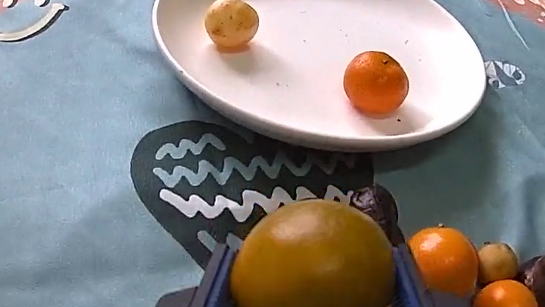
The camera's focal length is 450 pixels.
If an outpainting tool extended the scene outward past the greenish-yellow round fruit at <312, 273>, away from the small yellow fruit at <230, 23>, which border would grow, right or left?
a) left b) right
b)
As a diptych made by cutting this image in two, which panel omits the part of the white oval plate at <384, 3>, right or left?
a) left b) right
a)
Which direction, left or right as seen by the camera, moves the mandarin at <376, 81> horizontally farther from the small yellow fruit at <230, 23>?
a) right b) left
a)
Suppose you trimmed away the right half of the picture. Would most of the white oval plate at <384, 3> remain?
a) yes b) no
b)
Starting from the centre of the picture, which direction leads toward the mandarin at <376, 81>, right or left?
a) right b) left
a)
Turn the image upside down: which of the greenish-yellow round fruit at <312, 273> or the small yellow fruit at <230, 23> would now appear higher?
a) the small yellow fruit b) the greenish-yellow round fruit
b)
